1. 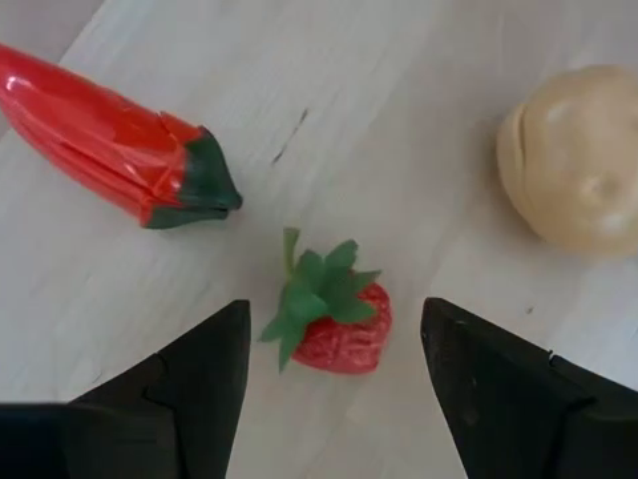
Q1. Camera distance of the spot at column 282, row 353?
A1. 4.6 in.

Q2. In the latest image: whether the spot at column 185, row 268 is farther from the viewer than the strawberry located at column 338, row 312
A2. Yes.

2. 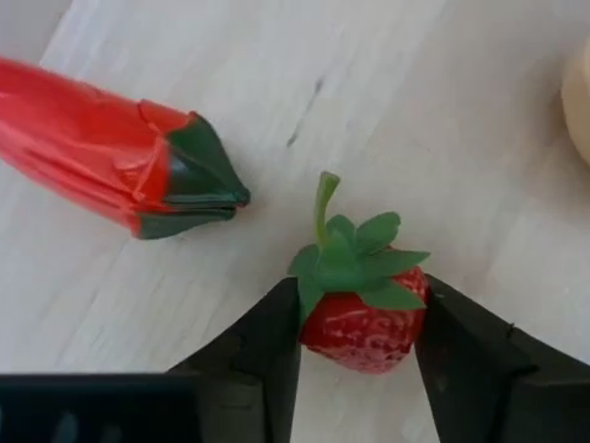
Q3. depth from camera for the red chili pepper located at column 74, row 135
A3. 3.3 in.

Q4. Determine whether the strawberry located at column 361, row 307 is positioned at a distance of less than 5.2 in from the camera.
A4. Yes.

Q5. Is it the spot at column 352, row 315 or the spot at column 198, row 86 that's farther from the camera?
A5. The spot at column 198, row 86.

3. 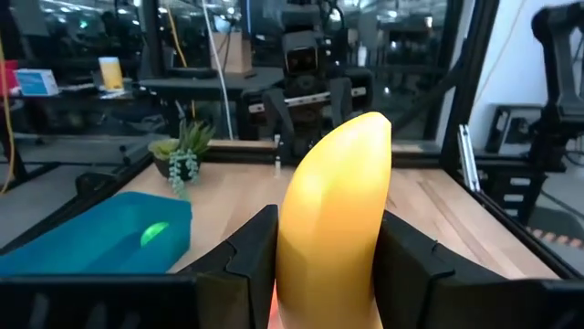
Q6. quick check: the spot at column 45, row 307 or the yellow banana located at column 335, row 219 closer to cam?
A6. The spot at column 45, row 307.

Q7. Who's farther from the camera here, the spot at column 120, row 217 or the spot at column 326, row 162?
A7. The spot at column 120, row 217.

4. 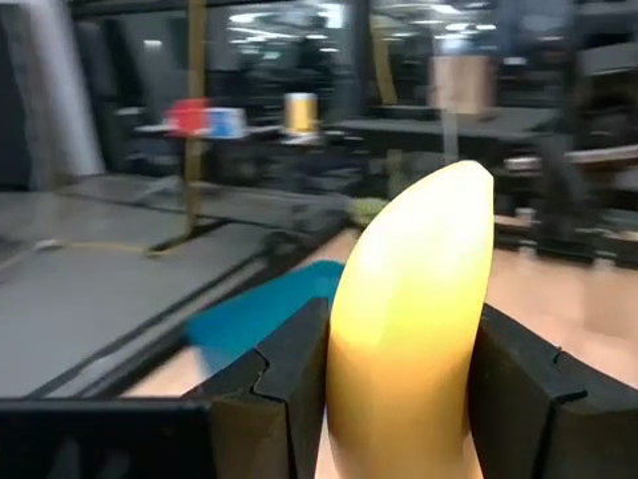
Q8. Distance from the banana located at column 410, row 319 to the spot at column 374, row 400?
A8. 0.7 in.

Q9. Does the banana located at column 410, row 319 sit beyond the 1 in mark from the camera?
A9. Yes.

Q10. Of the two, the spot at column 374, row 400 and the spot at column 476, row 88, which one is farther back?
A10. The spot at column 476, row 88.

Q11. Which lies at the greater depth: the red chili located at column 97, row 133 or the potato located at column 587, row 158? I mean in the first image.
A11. The potato.

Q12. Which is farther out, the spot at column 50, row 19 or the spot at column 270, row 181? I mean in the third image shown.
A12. The spot at column 50, row 19.

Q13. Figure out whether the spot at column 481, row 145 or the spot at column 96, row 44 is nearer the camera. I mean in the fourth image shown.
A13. The spot at column 481, row 145.

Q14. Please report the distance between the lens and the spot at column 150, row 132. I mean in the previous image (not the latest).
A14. 128.1 in.

